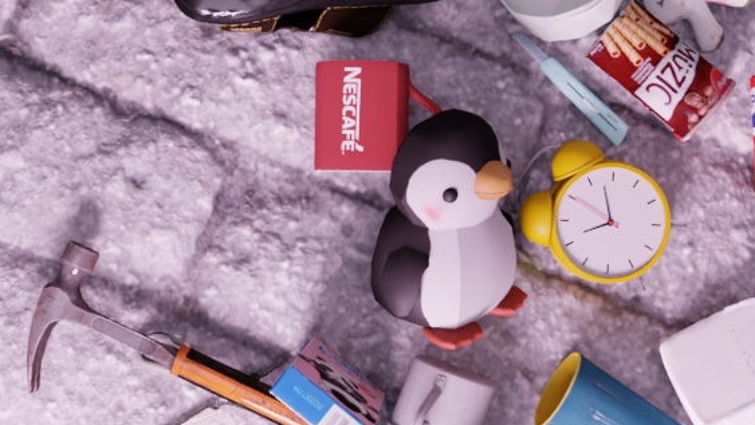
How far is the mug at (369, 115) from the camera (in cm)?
110.3
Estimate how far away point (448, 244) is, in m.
0.989
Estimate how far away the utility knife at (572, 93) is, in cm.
113.9
